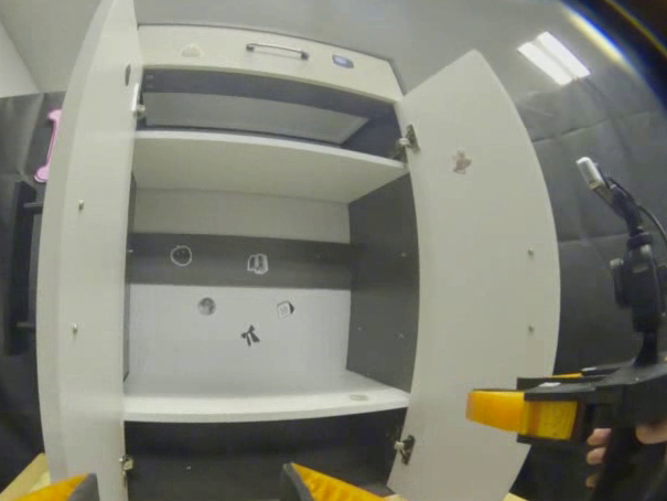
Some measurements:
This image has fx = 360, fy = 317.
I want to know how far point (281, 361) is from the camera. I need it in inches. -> 30.3 inches
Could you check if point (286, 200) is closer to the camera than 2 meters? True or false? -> true
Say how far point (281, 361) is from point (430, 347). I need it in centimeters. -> 35.7 centimeters
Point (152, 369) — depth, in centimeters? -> 64.0 centimeters
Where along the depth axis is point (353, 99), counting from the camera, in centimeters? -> 80.6 centimeters
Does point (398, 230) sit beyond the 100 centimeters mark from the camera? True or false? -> false
